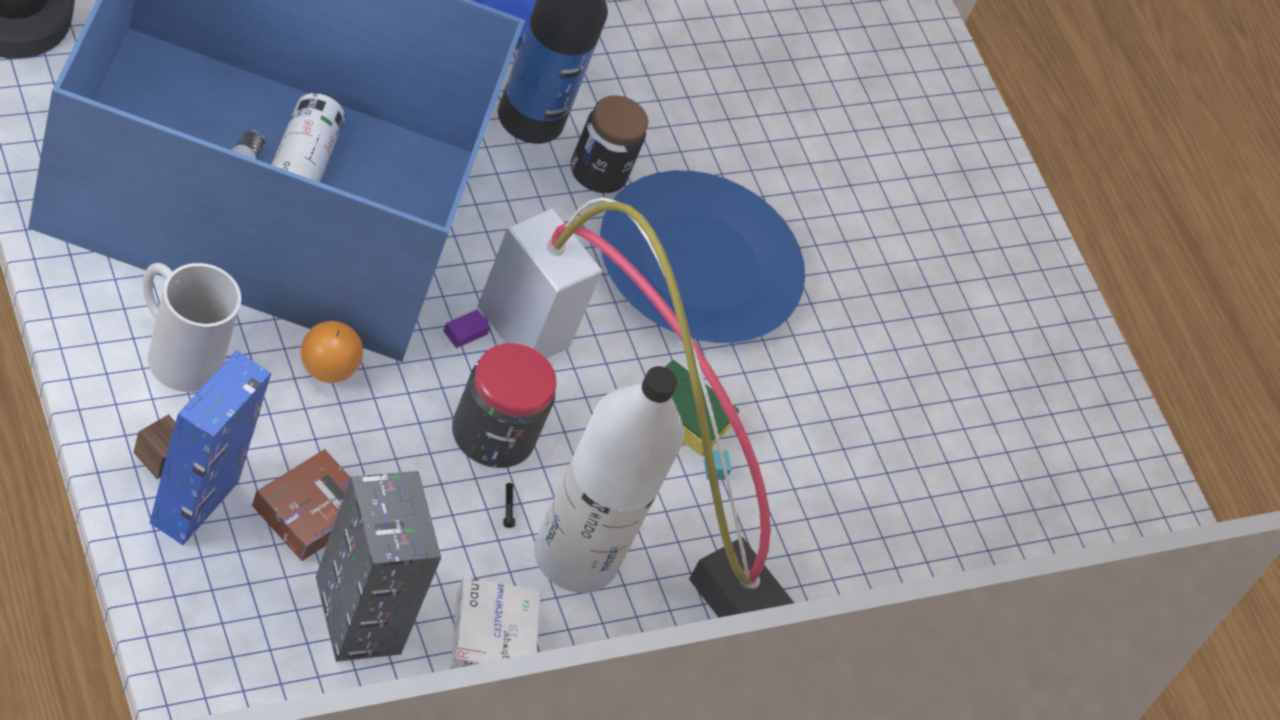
I'd like to know the width of the jar at (609,144).
Answer:
It's about 0.06 m across.
Longest visible extent of the jar at (609,144)?
Answer:
I'd put the jar at (609,144) at 0.11 m.
Distance of the jar at (609,144) relative to the box at (377,565)?
Answer:
~0.67 m
